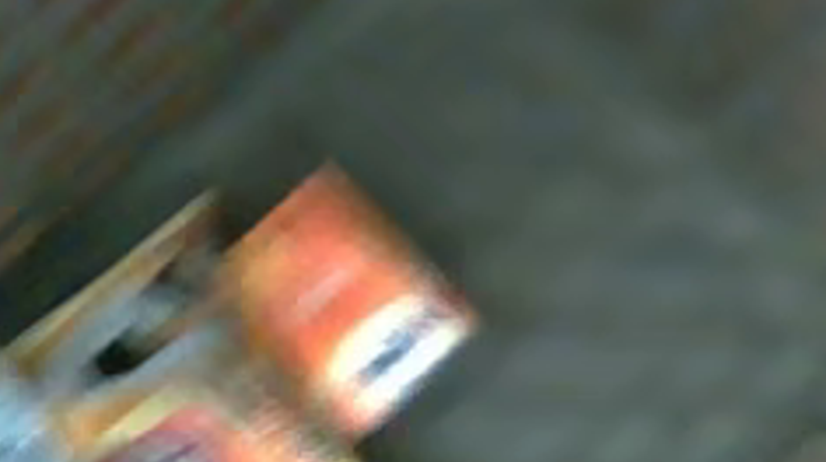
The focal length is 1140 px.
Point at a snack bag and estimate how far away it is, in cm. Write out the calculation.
Position in the image: (351, 313)
Edge pixels: (265, 222), (419, 385)
Size in the image = √((419 - 265)² + (385 - 222)²) = 224 px
Actual size ≈ 7.3 cm
Depth = focal length · actual size / size in the image = 1140 · 7.3 / 224 = 37.2 cm
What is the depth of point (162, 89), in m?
0.371
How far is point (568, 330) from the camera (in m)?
0.399
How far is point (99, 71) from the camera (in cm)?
33.6
